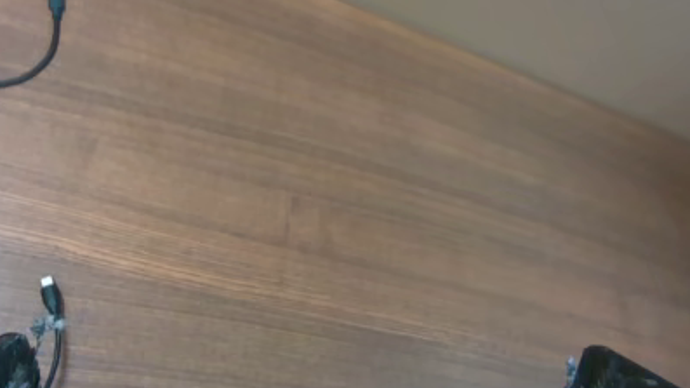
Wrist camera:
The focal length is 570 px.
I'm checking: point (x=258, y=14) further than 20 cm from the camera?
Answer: Yep.
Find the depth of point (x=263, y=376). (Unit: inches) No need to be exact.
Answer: Approximately 16 in.
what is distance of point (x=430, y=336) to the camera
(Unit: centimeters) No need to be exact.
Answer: Approximately 48 cm.
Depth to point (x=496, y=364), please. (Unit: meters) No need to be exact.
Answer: Approximately 0.49 m.
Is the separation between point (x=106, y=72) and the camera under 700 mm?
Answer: Yep.
